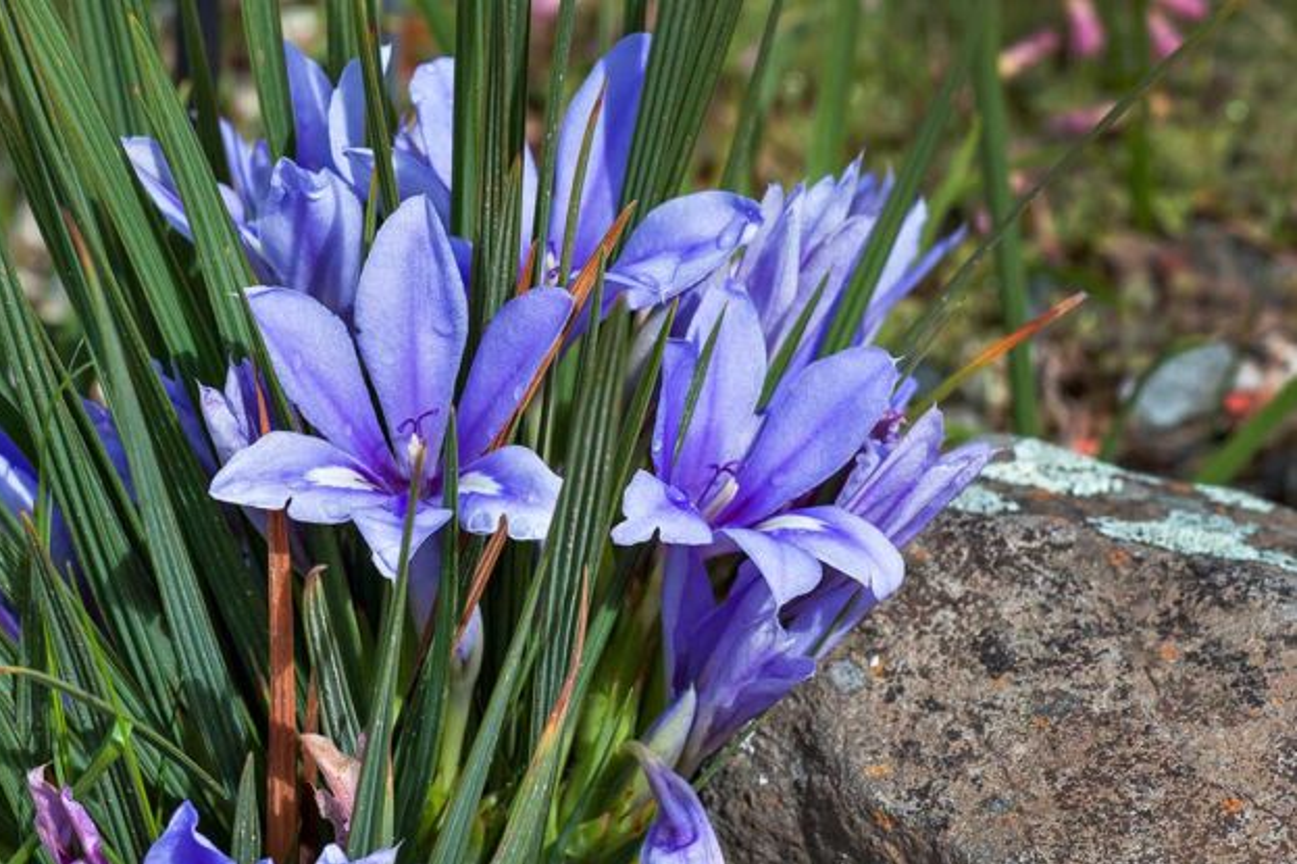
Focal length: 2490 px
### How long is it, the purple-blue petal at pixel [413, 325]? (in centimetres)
Around 3.8 cm.

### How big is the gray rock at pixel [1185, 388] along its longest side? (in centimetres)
Around 3.5 cm.

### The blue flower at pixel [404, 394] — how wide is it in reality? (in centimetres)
Around 5.0 cm.

